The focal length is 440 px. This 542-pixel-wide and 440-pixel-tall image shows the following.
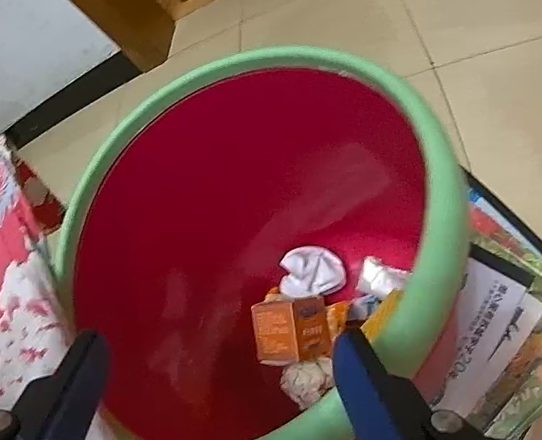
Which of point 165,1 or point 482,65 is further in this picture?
point 165,1

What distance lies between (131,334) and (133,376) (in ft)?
0.131

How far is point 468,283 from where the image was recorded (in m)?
0.369

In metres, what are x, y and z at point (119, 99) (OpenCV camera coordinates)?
(-0.541, -0.444, 1.467)

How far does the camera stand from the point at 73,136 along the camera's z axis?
1529 millimetres

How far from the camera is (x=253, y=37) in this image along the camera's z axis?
1232mm

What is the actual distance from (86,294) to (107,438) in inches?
4.88

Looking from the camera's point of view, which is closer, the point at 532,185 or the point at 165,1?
the point at 532,185

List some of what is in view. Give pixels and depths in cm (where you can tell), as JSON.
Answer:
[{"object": "bin", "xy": [444, 188], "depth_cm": 15.2}, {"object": "small orange box", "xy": [285, 330]}, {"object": "white wad", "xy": [313, 270], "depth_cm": 41.2}]

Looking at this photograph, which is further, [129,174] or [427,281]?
[129,174]

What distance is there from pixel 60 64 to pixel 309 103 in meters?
1.469

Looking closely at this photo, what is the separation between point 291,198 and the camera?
0.370m

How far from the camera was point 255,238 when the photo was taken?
0.397 m

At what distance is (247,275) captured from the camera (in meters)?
0.415

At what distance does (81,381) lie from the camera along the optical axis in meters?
0.088

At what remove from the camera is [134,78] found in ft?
4.854

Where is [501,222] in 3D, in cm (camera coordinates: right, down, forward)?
(23.2, 0.1, 39.2)

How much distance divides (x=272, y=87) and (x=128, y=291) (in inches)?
6.97
